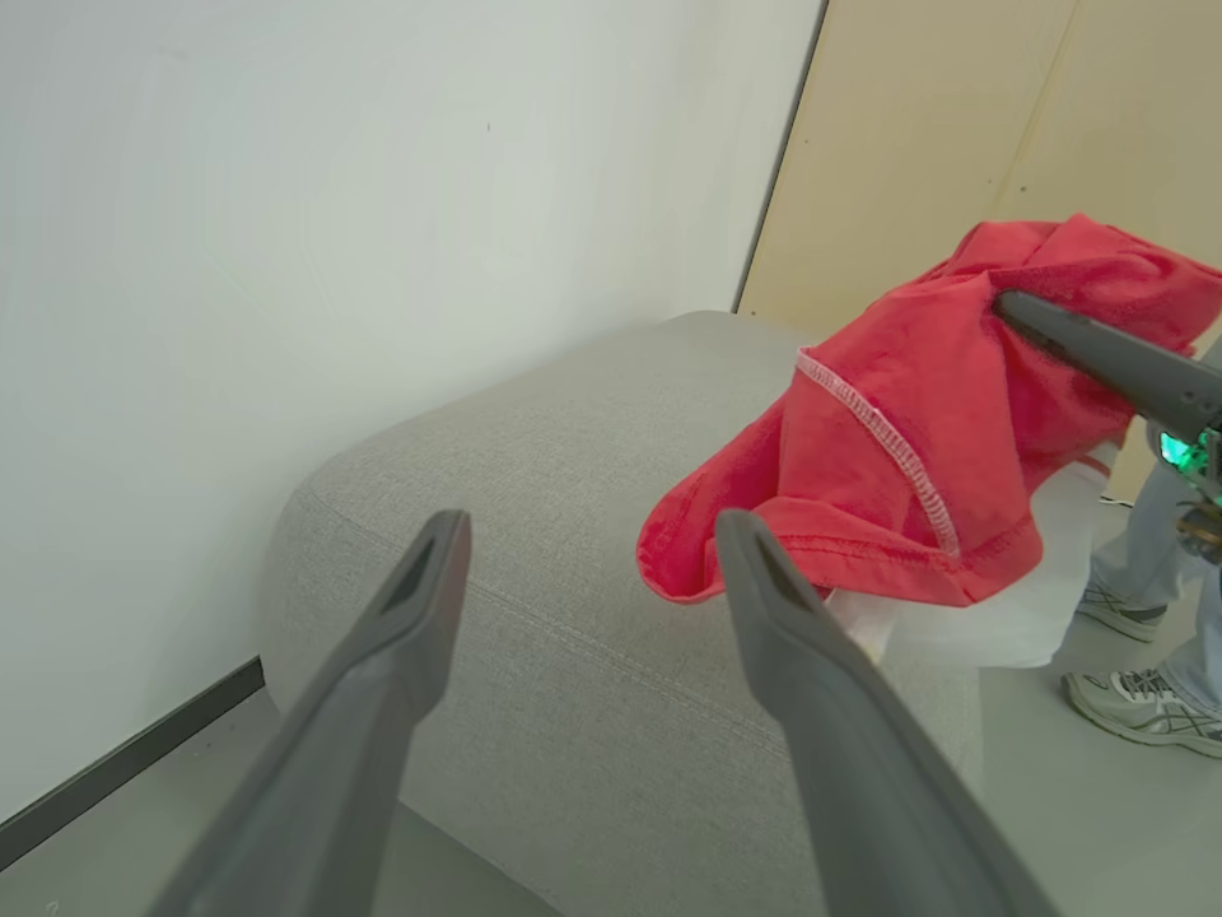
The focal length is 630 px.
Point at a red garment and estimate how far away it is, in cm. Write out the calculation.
Pixel: (926, 422)
Endpoints: (836, 333), (1030, 517)
Size in the image = √((1030 − 836)² + (517 − 333)²) = 267 px
Real size ≈ 8.8 cm
Depth = focal length × real size / size in the image = 630 × 8.8 / 267 = 20.8 cm
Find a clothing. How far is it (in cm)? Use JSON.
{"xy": [1213, 670], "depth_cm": 79.9}
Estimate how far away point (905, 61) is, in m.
1.35
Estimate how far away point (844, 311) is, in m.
1.56
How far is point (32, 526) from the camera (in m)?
0.41
